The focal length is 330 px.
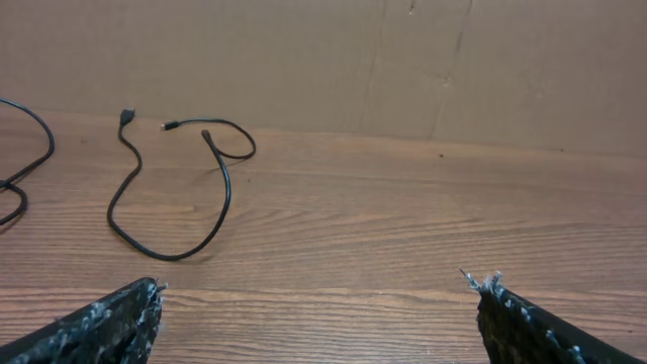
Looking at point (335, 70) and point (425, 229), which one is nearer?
point (425, 229)

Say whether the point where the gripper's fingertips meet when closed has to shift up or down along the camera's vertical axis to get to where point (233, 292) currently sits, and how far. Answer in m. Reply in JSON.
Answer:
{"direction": "down", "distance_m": 0.065}

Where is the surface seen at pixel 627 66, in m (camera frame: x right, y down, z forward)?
(0.577, -0.222, 0.621)

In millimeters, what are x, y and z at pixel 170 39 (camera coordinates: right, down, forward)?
(-249, -230, 527)

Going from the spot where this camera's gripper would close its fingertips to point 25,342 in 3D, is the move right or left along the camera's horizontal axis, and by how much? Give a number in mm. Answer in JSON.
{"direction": "left", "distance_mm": 53}

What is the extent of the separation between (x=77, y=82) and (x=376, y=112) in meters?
0.52

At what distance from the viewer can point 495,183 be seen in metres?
0.54

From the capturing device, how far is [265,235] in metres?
0.36

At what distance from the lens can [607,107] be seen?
2.177 feet

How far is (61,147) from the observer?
1.505 ft

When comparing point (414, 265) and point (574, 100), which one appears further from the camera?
point (574, 100)

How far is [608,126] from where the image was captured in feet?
2.26

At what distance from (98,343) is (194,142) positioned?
488 millimetres

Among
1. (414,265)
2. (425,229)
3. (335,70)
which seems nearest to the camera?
(414,265)

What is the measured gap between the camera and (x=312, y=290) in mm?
306

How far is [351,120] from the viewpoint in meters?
0.62

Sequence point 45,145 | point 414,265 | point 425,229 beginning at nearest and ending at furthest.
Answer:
1. point 414,265
2. point 425,229
3. point 45,145

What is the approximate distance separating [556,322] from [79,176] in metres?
0.49

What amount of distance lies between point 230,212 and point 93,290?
15.1 cm

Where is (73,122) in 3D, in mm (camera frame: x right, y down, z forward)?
(-407, -96, 526)

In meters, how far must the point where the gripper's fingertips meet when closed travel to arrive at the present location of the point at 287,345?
0.19

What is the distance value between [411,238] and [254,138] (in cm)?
31.5

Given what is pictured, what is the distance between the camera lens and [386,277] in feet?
1.09

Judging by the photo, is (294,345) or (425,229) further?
(425,229)

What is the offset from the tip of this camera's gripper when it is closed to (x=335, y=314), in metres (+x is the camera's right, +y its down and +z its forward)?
(0.010, 0.082, 0.191)

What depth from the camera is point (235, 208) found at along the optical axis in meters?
0.39

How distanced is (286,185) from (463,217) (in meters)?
0.24
